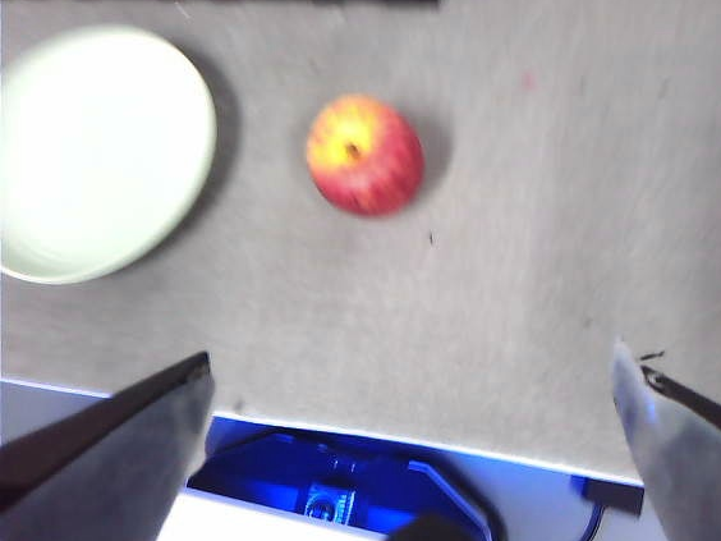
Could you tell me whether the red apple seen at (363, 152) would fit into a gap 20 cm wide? Yep.
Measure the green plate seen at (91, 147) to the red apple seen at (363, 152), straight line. 23.8 cm.
